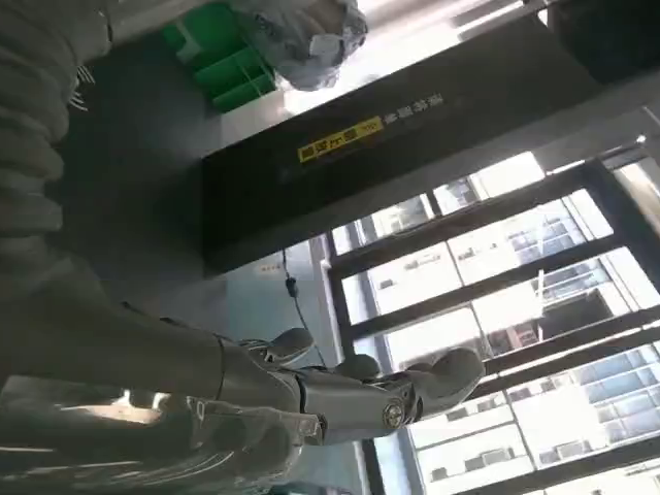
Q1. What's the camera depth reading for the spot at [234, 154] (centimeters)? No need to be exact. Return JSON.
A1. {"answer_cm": 49}

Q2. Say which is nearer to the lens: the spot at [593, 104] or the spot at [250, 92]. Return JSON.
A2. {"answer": "spot at [593, 104]"}

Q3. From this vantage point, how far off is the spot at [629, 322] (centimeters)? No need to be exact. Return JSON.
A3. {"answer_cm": 191}

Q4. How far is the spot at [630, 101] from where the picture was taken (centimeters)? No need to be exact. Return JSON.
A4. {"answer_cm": 36}

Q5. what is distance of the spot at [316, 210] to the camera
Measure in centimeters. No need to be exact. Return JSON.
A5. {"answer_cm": 41}

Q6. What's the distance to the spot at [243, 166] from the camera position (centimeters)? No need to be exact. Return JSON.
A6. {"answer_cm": 47}

